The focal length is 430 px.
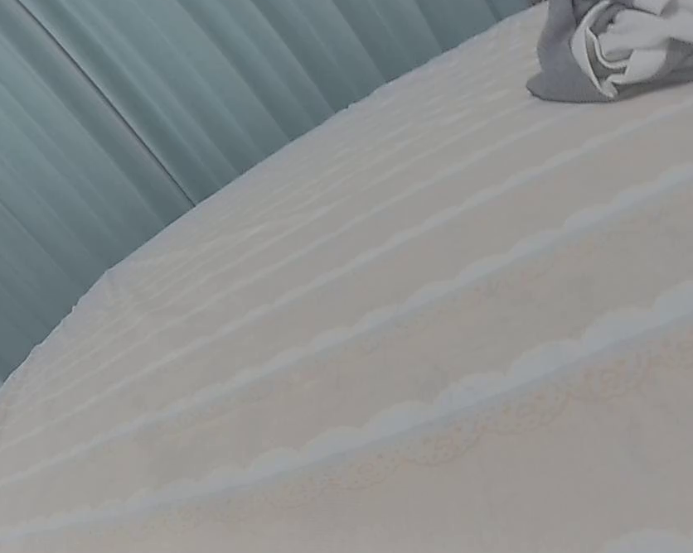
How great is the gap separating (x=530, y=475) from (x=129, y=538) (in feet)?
0.58

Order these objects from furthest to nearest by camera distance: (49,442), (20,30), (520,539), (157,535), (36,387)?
1. (20,30)
2. (36,387)
3. (49,442)
4. (157,535)
5. (520,539)

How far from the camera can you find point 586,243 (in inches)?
7.79

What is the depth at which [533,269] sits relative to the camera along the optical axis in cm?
20.1

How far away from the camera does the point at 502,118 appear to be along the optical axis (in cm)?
40.6

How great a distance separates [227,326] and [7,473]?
0.967 feet

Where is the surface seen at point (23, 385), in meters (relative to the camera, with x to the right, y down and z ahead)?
(-0.596, 0.176, 0.634)

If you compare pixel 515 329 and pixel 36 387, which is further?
pixel 36 387

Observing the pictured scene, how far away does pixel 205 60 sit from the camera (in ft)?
4.48

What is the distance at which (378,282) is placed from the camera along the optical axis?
259 mm

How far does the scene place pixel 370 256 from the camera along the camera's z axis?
296 mm

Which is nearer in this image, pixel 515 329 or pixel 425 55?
pixel 515 329

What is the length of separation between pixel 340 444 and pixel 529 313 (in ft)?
0.30

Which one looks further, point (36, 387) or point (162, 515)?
point (36, 387)

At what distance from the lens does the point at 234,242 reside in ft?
1.79

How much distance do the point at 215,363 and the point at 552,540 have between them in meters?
0.23

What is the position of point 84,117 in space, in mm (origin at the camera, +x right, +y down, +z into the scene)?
(-886, -637, 1386)

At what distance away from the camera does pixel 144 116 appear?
141.8 cm

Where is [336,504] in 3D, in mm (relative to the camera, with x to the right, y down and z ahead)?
(0, 77, 136)

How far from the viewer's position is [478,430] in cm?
14.0

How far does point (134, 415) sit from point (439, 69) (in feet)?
2.81

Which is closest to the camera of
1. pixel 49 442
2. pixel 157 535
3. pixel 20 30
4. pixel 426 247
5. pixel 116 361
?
pixel 157 535

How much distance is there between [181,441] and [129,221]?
5.200ft
